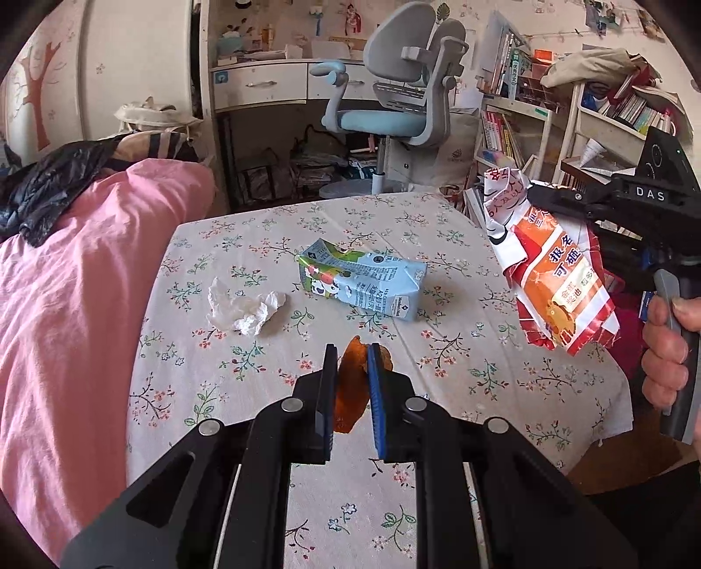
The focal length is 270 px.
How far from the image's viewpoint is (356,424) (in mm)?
180

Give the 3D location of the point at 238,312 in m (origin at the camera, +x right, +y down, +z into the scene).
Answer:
(-0.106, 0.026, 0.244)

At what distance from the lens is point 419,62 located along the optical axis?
0.57 meters

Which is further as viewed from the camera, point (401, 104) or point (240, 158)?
point (240, 158)

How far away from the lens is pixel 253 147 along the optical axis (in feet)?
4.82

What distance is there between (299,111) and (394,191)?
916mm

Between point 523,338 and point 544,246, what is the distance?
0.14 meters

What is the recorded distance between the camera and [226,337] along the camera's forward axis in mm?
235

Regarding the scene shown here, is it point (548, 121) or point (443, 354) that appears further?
point (548, 121)

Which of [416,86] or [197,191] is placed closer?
[197,191]

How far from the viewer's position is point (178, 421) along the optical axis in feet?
0.53

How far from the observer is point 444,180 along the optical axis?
1.02 meters

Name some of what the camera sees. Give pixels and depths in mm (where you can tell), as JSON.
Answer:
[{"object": "floral table", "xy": [460, 358], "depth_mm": 227}, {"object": "crumpled white tissue", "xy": [246, 308], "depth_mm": 248}, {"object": "black plastic bag", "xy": [47, 184]}, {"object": "blue milk carton", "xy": [361, 280], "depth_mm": 251}, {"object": "grey-blue desk chair", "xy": [394, 88], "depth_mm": 679}, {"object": "orange peel", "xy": [350, 394], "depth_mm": 104}]

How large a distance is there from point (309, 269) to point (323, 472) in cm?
18.3

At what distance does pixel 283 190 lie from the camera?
143.4 cm

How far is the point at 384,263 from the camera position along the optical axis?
27.2 cm

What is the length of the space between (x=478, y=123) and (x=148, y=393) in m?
1.22

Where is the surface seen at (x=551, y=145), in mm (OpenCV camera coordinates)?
(662, -457, 608)
